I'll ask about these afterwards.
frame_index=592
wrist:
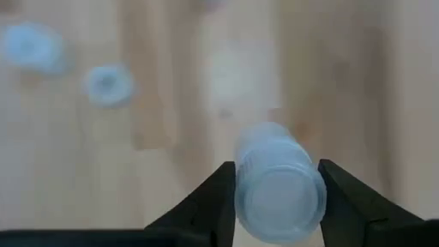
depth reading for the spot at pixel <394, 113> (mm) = 370
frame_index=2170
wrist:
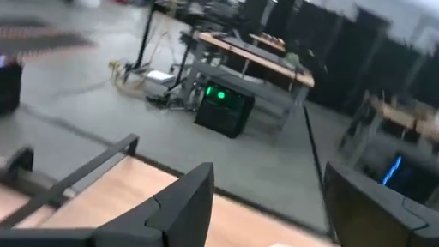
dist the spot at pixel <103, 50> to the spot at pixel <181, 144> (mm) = 2029
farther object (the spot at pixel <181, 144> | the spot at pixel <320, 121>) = spot at pixel <320, 121>
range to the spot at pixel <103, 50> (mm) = 3734
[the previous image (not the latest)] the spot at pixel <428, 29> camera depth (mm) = 376
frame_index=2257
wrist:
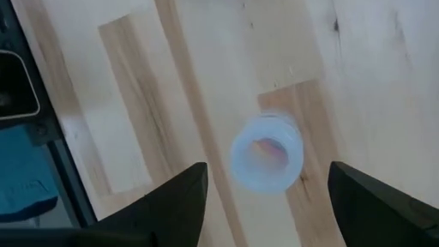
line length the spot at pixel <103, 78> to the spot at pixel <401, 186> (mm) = 204
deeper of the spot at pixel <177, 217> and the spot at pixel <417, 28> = spot at pixel <417, 28>
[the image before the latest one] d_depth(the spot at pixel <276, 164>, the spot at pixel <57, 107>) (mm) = 463
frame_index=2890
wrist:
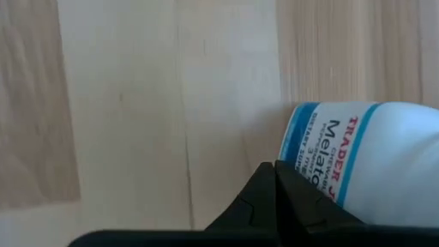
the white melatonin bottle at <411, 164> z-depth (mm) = 69
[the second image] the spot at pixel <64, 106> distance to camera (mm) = 2361
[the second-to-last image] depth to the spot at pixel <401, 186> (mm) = 159
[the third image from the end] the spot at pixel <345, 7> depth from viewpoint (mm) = 3297
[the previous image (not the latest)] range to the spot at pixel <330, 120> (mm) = 163
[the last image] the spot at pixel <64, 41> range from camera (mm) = 112
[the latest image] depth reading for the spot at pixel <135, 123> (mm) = 116
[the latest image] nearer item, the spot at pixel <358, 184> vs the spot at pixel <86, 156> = spot at pixel <358, 184>
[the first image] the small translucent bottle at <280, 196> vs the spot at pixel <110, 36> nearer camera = small translucent bottle at <280, 196>
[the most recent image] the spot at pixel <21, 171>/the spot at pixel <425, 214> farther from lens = spot at pixel <21, 171>
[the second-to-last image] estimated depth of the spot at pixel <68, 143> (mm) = 212
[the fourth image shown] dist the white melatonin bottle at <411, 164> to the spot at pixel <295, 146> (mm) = 43
